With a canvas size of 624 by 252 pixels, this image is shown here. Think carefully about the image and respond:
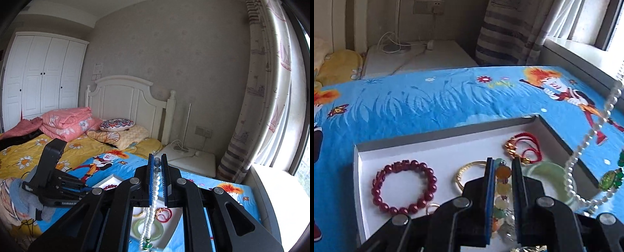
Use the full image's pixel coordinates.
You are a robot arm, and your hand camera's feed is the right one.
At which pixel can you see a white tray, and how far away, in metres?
(446,148), 0.280 metres

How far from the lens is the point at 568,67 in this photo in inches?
24.76

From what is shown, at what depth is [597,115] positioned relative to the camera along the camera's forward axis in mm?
414

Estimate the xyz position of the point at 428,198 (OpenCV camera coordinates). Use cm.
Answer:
(-4.8, 8.1, 21.2)

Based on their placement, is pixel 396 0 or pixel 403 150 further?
pixel 396 0

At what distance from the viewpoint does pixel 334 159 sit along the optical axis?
0.238m

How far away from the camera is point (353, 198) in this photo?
0.203 meters

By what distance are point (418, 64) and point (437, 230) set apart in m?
0.838

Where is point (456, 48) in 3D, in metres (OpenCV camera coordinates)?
(-0.077, -0.417, 1.027)

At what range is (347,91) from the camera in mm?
358

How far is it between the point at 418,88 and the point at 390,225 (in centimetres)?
35.2

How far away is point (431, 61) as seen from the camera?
851mm

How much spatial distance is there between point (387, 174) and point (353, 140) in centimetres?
8.9

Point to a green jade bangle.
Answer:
[547,173]

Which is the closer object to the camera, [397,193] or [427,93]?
[397,193]

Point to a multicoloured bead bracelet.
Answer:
[503, 193]

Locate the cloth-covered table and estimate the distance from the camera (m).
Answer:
(407, 103), 0.355 m

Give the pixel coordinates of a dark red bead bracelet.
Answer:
[404,186]

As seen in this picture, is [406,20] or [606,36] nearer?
[606,36]

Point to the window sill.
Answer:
[586,54]

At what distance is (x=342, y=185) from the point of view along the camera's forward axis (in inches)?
8.36

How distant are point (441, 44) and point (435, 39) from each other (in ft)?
0.272

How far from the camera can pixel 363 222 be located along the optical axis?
17.0 centimetres
